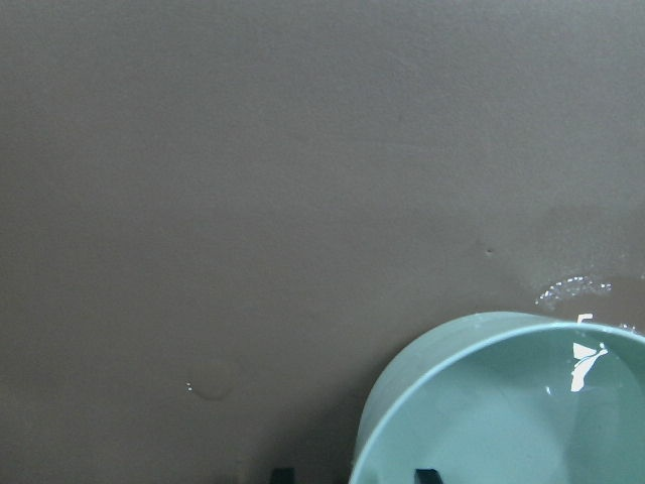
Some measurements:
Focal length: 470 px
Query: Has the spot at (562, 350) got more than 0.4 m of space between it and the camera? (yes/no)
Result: no
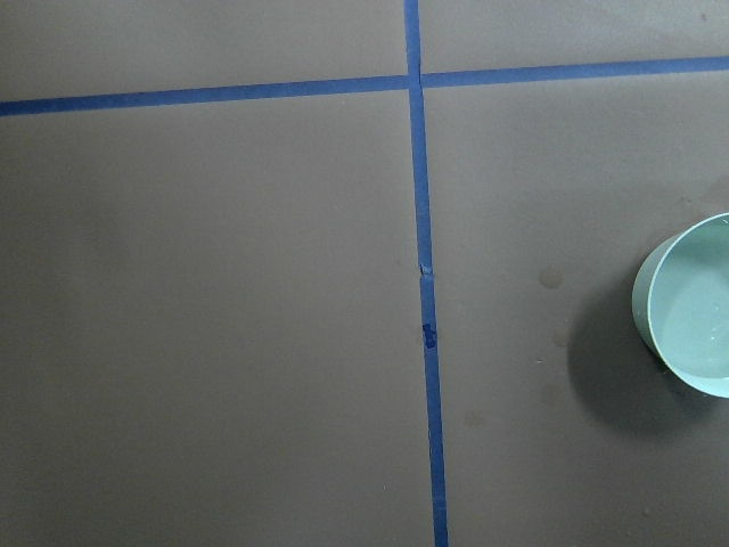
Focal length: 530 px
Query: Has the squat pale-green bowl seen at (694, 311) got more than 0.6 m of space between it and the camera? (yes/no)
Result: no
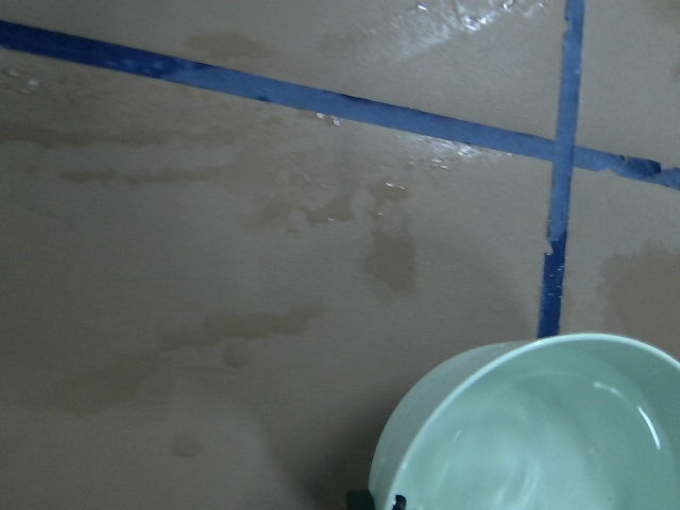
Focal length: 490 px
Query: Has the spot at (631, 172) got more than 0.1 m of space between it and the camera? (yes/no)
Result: yes
